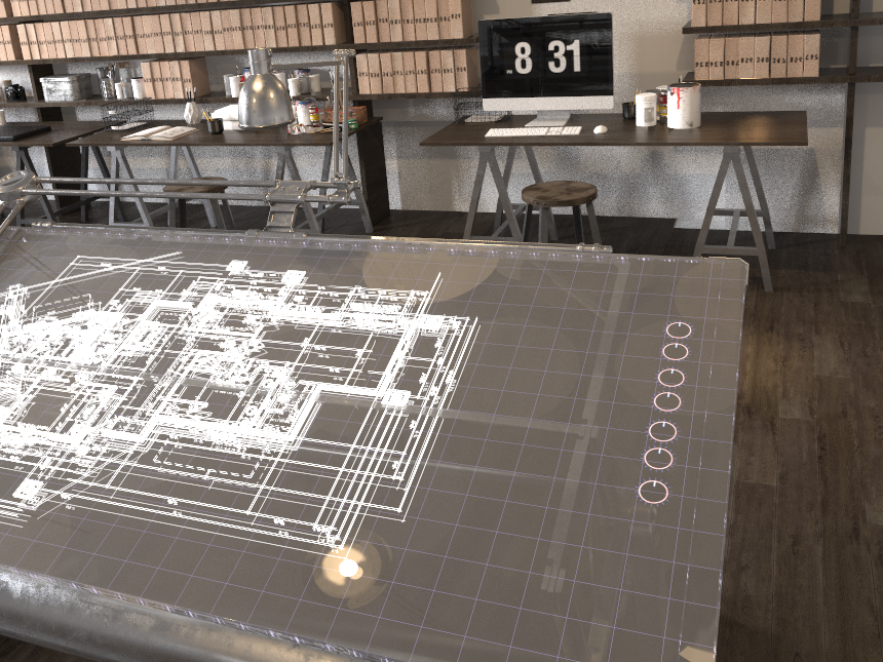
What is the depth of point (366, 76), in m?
5.005
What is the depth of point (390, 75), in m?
4.946
